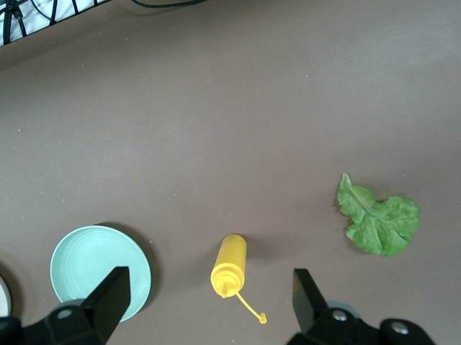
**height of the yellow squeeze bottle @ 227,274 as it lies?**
15.4 cm.

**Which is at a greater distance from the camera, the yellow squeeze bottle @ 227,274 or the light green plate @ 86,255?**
The light green plate.

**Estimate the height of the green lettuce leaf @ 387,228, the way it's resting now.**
2.2 cm.

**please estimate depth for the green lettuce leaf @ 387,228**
48.9 cm.

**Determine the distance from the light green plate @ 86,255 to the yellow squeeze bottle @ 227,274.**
32.7 cm.

